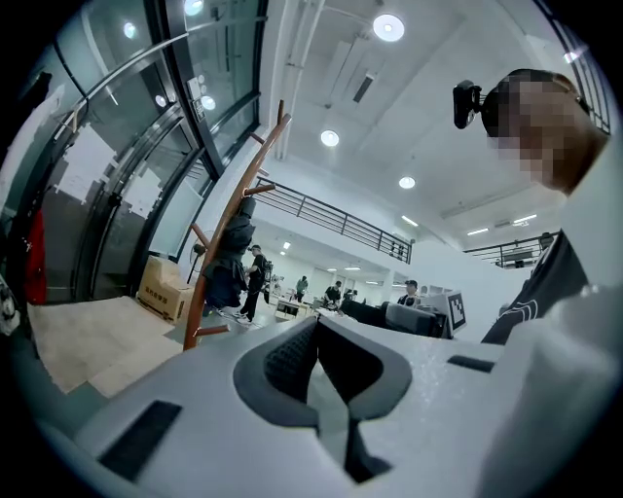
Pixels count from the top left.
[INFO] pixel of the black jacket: (231,258)
